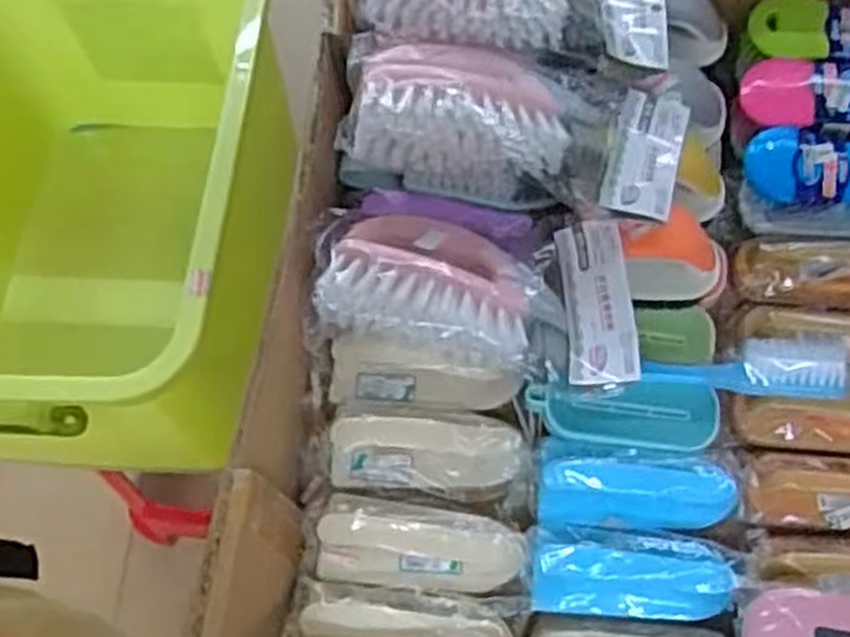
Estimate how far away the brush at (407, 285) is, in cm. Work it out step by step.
Opposite edges: (318, 274), (528, 313)
Real span across the view ≈ 14.3 cm
Span in the image = √((528 - 318)² + (313 - 274)²) = 214 px
Focal length ≈ 890 px
Depth = focal length × real span / span in the image = 890 × 14.3 / 214 = 59.5 cm
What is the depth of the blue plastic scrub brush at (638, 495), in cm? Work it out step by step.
Opposite edges: (536, 491), (740, 497)
Real span across the view ≈ 13.7 cm
Span in the image = √((740 - 536)² + (497 - 491)²) = 204 px
Depth = focal length × real span / span in the image = 890 × 13.7 / 204 = 59.8 cm
